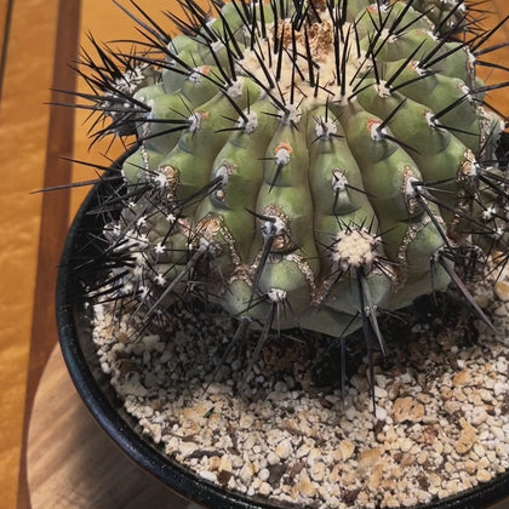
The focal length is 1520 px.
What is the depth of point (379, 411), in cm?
75.5
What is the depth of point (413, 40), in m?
0.713
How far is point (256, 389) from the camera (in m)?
0.760
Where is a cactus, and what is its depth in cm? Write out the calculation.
Location: (304, 147)
Edges: (123, 179), (497, 118)
Apparent size = √((497 - 123)² + (179 - 118)²) = 379 px
Real size ≈ 17.4 cm
Distance = focal length · real size / apparent size = 1520 · 17.4 / 379 = 69.8 cm
